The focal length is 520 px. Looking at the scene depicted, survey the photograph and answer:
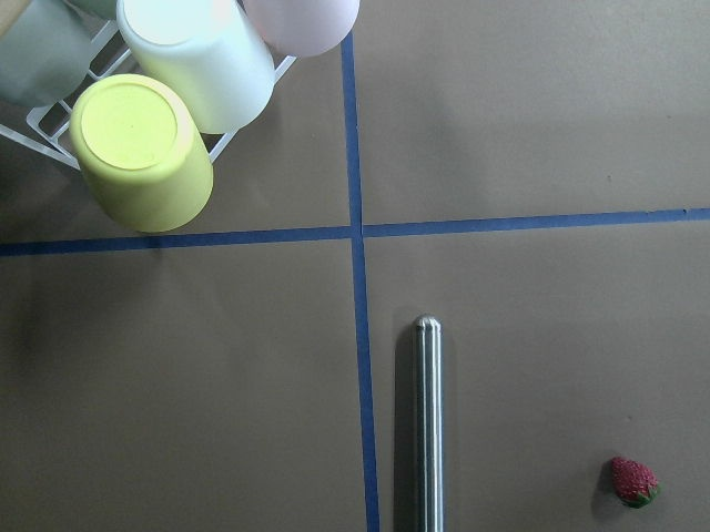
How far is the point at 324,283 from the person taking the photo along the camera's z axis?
15.85 inches

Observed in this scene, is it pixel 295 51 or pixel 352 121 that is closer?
pixel 295 51

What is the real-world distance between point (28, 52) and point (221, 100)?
11.6 cm

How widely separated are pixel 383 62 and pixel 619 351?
11.65 inches

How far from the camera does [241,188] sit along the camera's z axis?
40.5 cm

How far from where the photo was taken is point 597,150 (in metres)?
0.413

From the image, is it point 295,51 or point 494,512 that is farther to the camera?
point 494,512

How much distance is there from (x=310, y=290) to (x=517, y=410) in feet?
0.611

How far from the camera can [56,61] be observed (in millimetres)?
315

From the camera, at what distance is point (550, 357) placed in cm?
40.4

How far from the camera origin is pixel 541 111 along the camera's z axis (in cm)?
41.4

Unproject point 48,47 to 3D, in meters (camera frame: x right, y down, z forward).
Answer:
(-0.182, -0.132, 0.304)

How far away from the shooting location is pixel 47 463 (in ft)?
1.279

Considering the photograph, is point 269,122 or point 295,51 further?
point 269,122

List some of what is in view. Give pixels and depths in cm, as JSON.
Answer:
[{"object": "metal stick", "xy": [427, 433], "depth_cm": 38.4}]

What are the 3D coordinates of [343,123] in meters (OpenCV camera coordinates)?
(-0.010, -0.116, 0.410)

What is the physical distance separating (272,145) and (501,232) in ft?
0.636

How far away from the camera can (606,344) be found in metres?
0.405
